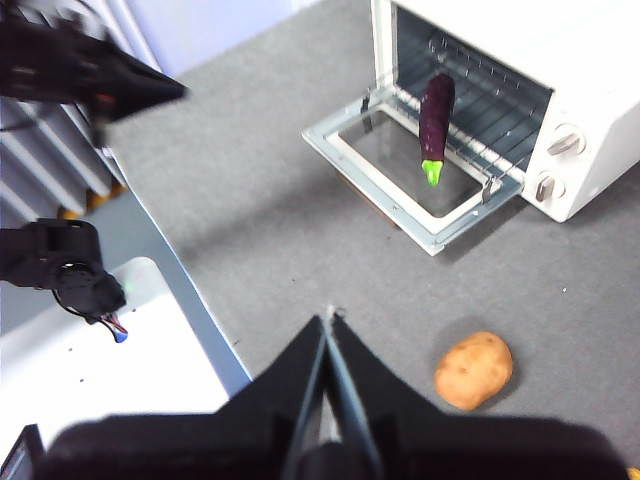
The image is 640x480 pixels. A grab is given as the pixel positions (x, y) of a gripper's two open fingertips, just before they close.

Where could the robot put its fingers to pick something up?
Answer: [[446, 341], [499, 405]]

